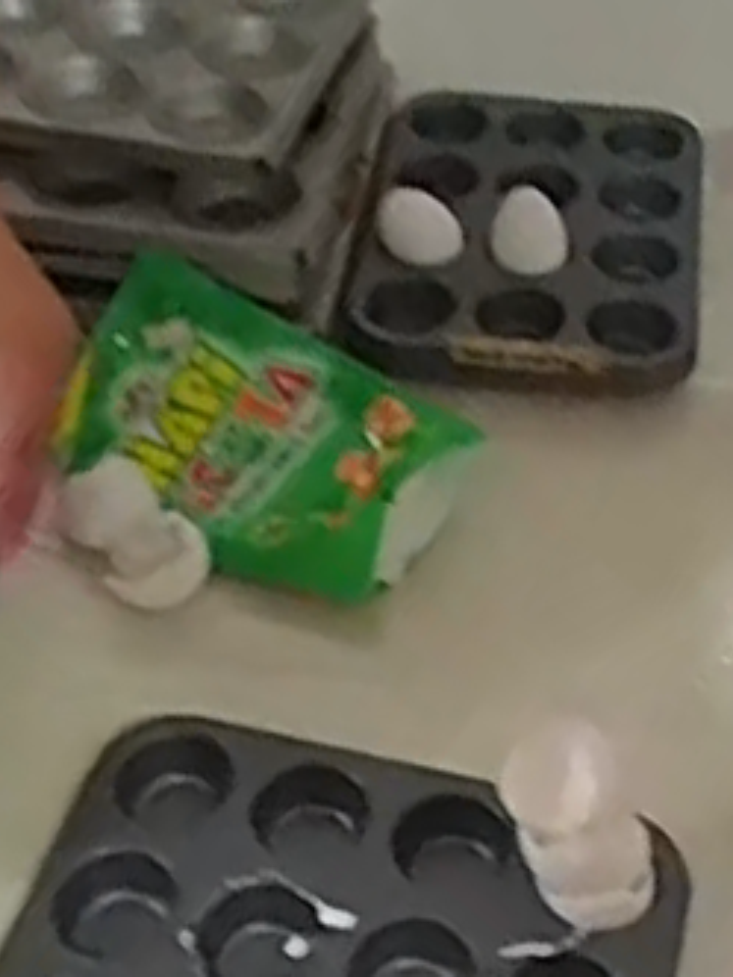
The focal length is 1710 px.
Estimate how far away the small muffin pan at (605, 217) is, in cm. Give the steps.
Opposite edges: (354, 249), (699, 246)
True span ≈ 19.8 cm
Span in the image = √((699 - 354)² + (249 - 246)²) = 345 px
Distance = focal length × true span / span in the image = 1710 × 19.8 / 345 = 98.1 cm
